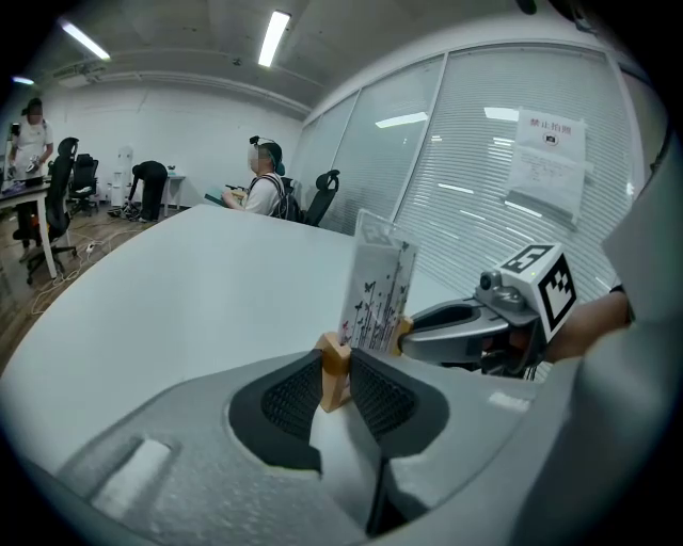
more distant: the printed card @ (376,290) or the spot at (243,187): the spot at (243,187)
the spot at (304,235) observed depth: 0.65 m
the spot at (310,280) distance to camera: 0.32 m
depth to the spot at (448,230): 0.70 m
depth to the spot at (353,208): 1.35 m
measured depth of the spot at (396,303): 0.13 m
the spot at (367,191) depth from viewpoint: 1.21 m
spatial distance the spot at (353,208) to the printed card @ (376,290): 1.36 m
